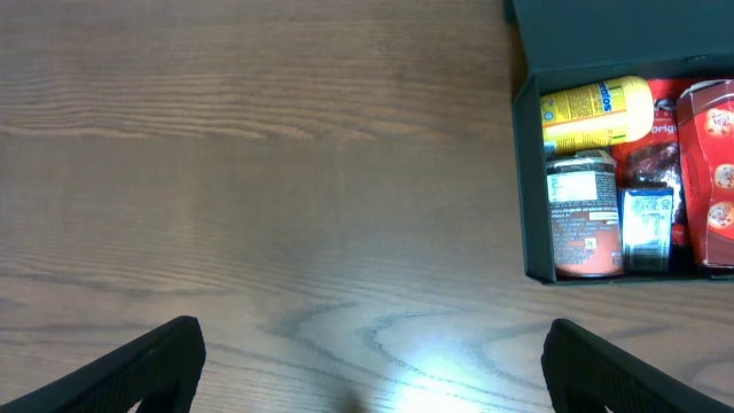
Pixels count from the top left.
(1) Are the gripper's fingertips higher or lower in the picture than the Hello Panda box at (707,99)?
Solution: lower
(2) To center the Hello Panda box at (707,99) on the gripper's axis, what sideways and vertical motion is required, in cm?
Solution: right 26.5 centimeters / up 2.0 centimeters
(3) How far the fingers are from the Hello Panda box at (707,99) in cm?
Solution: 34.9 centimeters
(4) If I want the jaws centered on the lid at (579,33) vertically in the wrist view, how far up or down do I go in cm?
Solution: up 6.6 centimeters
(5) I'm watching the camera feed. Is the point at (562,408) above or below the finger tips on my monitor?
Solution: below
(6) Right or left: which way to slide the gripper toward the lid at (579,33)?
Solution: right
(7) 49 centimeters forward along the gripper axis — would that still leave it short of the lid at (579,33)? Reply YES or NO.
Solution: NO
